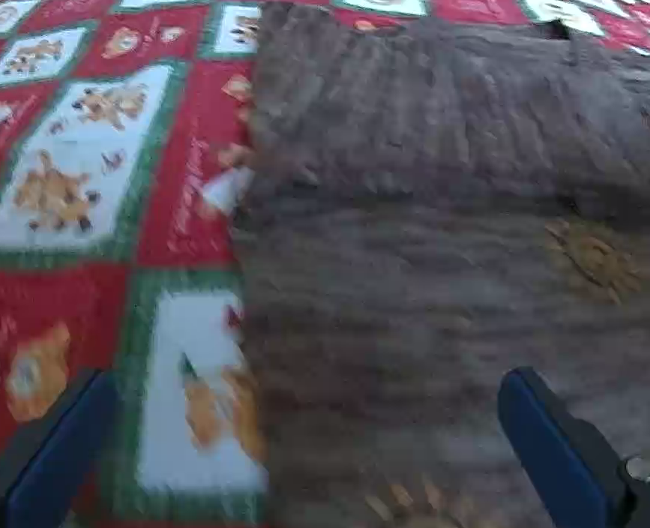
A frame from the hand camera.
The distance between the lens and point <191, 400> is 14.3 centimetres.
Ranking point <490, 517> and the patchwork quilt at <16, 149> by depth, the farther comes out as the patchwork quilt at <16, 149>.
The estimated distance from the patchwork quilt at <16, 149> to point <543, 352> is 28.2 centimetres.
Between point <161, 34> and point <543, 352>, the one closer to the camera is point <543, 352>.
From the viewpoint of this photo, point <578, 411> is 14.7 centimetres away.
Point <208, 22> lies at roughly 30.7 centimetres from the camera.
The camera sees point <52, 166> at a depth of 20.4 centimetres.
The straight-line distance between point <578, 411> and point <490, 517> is 5.4 centimetres.
